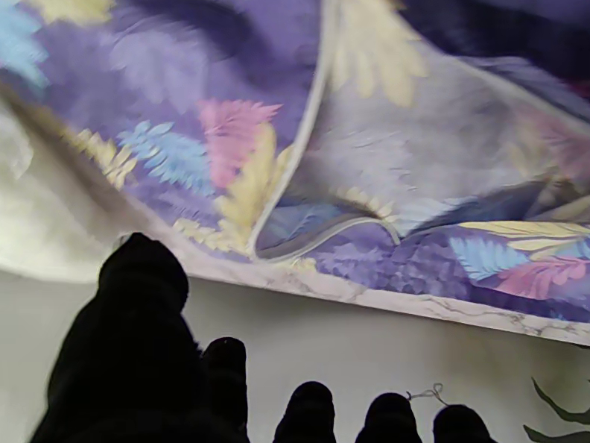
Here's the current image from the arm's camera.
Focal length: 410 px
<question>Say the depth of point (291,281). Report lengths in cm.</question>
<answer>53</answer>
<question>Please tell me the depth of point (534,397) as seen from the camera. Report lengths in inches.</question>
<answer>19</answer>
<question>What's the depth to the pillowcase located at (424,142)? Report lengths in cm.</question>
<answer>24</answer>
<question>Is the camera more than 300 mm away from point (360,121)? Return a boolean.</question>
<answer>False</answer>
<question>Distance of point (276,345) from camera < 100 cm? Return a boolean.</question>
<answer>True</answer>
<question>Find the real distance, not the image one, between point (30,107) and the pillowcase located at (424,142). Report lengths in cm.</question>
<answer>27</answer>
